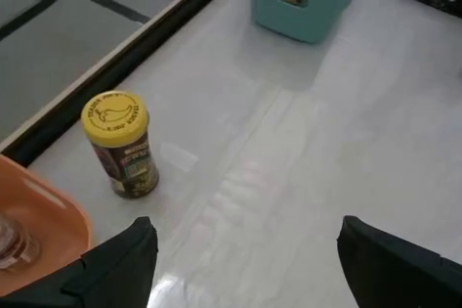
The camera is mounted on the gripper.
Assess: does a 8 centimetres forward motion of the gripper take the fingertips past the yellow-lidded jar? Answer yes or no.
no
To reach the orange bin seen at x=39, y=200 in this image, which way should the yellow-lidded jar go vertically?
down
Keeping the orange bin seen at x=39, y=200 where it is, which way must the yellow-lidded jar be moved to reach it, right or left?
left
